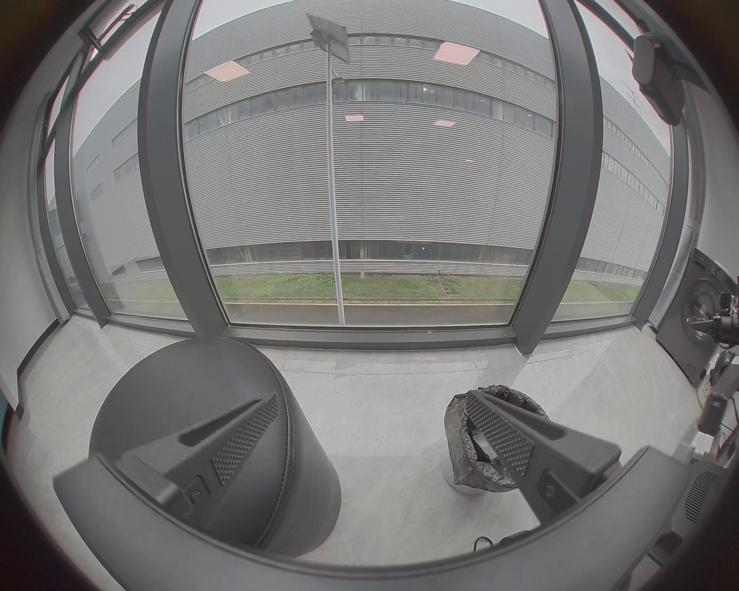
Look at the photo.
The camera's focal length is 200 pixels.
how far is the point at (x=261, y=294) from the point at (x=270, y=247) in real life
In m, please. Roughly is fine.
0.22m

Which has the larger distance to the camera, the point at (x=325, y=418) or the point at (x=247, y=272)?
The point at (x=247, y=272)

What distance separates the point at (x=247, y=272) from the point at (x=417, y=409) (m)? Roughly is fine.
0.83m

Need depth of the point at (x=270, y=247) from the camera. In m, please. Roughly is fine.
0.70m

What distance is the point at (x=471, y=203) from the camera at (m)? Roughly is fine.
0.61m

